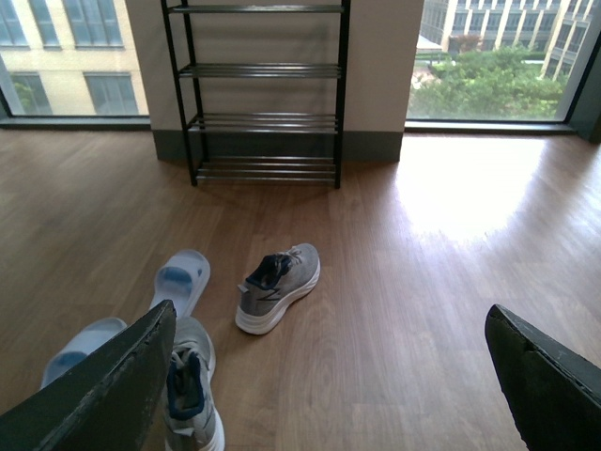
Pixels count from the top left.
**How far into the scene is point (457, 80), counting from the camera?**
around 170.2 centimeters

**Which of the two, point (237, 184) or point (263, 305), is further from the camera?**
point (237, 184)

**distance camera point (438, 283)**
around 84.3 centimeters

